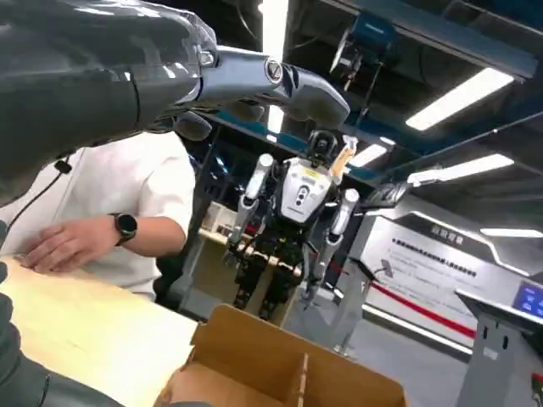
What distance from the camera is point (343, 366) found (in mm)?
344

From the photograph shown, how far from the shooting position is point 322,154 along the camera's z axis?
2.332 m

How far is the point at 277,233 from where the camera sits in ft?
7.599

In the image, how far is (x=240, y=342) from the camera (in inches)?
13.66

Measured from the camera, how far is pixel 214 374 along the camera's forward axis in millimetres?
344

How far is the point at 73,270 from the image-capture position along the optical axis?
66.9cm

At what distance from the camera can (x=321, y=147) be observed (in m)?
2.344
